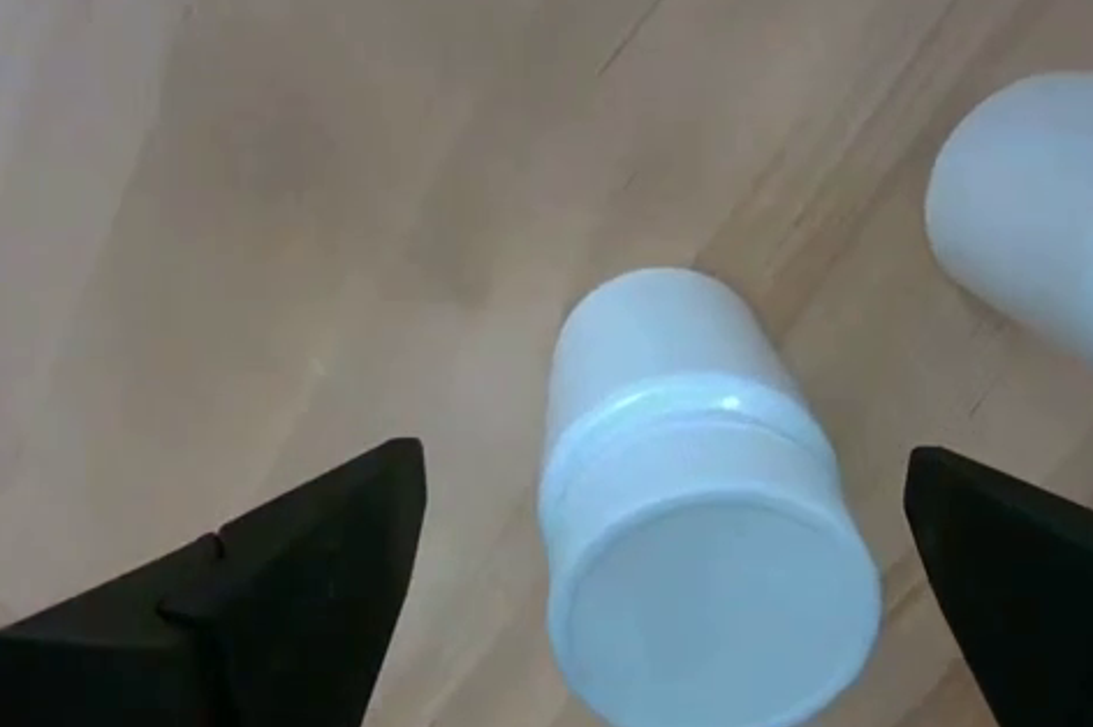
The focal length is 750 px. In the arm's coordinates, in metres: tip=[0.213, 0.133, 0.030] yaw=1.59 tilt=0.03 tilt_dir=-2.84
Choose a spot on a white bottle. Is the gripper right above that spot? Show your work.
White bottle: pixel (714, 600)
Where the gripper would land: (678, 484)
Gap right in the image ≈ 0.001 m
Gap up in the image ≈ 0.006 m (measured in the arm's xy plane; from this camera angle, the point appears below the landing spot)
Image right, in the arm's axes = (cos(yaw), sin(yaw)) = (cos(1.59), sin(1.59)) = (-0.019, 1.000)
Image up, in the arm's axes = (-sin(yaw), cos(yaw)) = (-1.000, -0.019)
Move = gap right * image right + gap up * image up = 0.001 * (-0.019, 1.000) + 0.006 * (-1.000, -0.019) = (-0.006, 0.001) m
Target = tip + move = (0.213, 0.133) + (-0.006, 0.001) = (0.207, 0.134) m
Length of the move = sqrt((-0.006)^2 + 0.001^2) = 0.006 m
Lined up (within 0.02 m)? 0.006 < 0.02, so yes
